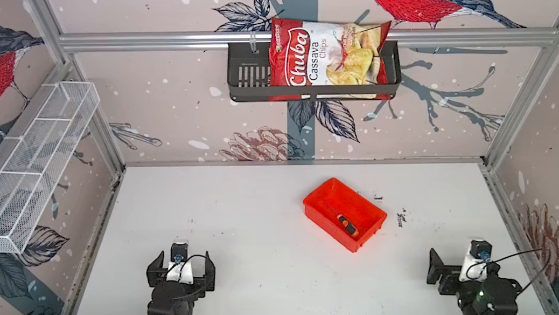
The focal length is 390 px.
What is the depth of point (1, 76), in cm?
79.0
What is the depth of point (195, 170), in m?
1.220
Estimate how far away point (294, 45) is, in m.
0.882
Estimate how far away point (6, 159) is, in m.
0.739
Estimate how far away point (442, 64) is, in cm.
103.2
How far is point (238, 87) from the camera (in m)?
0.950
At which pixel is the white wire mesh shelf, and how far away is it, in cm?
(4, 221), 70.7 cm
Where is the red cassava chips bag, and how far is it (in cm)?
(304, 52), 89.0 cm
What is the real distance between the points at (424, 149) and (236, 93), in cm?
65.7
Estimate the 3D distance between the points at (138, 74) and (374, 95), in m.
0.610
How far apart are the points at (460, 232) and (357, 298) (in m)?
0.364
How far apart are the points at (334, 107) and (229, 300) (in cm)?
61.3
